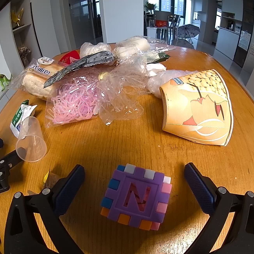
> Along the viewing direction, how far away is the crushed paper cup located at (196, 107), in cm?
The camera is 11.5 cm from the crushed paper cup located at (196, 107).
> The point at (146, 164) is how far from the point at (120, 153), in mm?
My estimate is 32 mm.
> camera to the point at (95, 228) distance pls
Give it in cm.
8.6 cm from the camera.
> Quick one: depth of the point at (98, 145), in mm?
Somewhere near 148 mm.
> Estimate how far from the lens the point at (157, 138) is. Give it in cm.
Depth: 14.8 cm.
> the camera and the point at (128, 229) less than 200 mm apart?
yes
